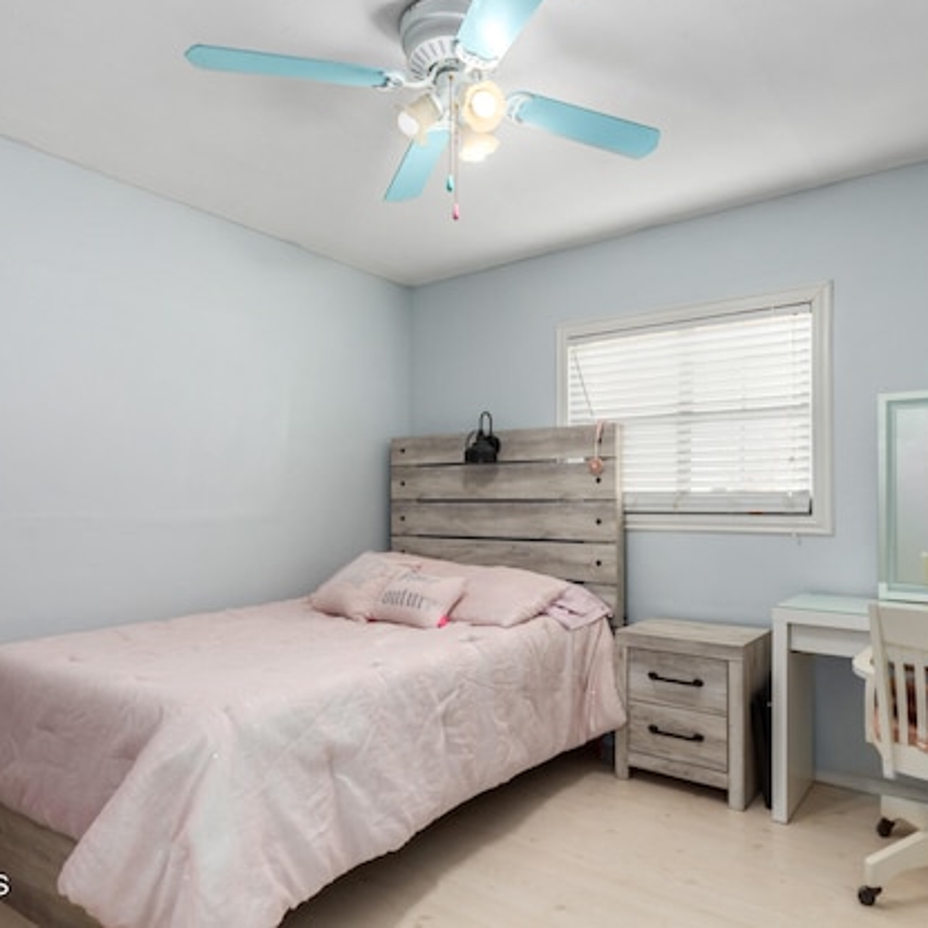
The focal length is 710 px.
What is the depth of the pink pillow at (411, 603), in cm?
300.8
